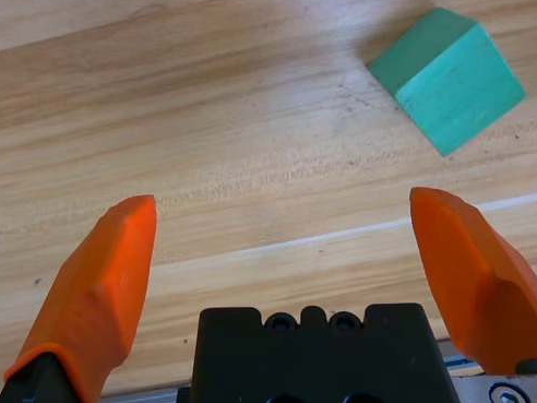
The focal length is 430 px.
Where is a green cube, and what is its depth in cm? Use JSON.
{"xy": [444, 71], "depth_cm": 16.5}
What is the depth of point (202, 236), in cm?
25.3
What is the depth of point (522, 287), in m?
0.087
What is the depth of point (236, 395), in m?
0.064
